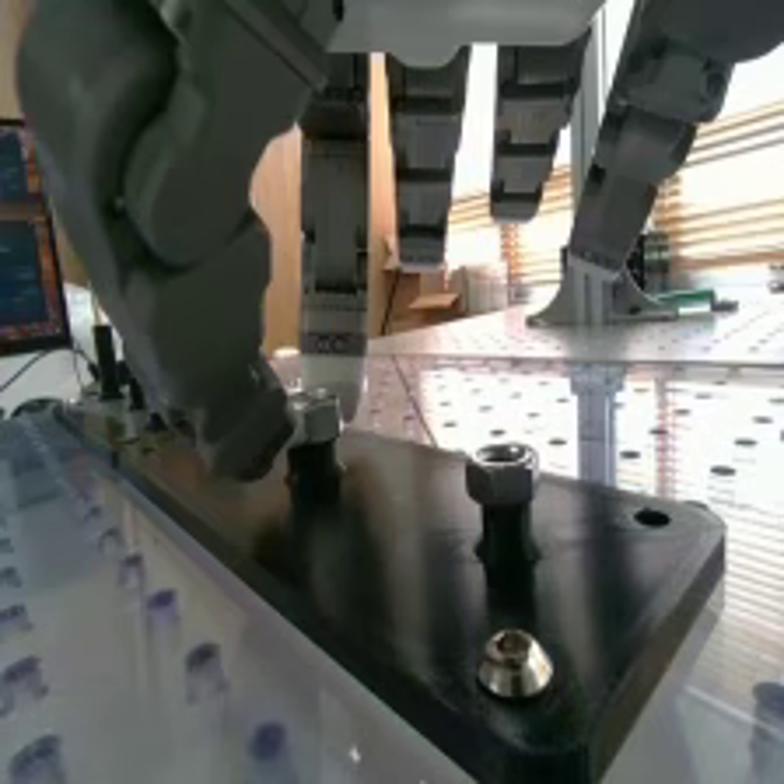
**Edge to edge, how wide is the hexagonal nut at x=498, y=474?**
1.2 cm

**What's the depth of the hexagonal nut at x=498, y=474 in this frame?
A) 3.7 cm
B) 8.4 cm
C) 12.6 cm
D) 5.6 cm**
B)

